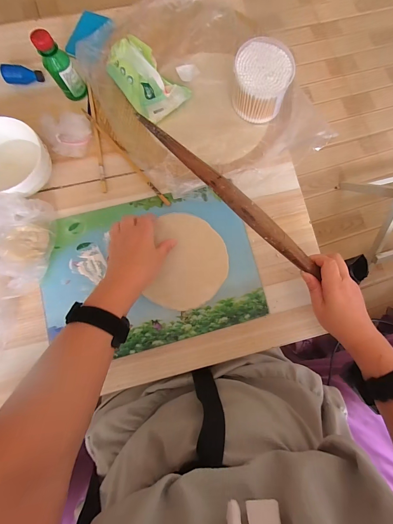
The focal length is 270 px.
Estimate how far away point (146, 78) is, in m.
0.42
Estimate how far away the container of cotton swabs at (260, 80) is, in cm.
45.5
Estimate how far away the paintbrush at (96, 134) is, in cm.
47.4
